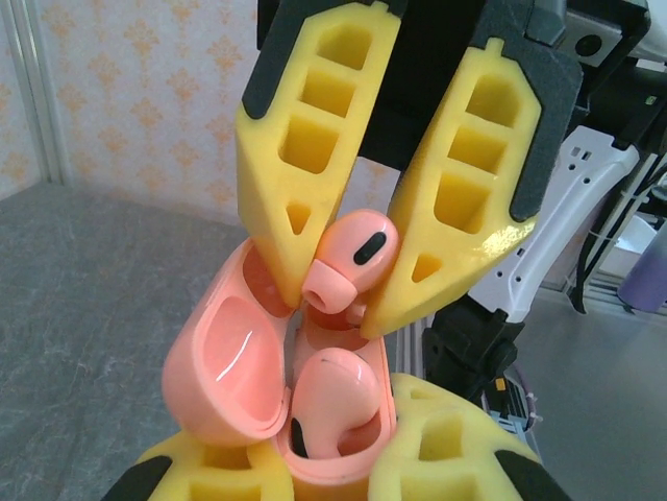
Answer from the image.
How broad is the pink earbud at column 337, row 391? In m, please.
0.016 m
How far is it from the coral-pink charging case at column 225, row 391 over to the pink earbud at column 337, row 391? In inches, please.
0.7 in
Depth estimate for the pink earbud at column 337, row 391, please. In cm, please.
6.6 cm
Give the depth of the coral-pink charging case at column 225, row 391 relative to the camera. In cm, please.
5.9 cm
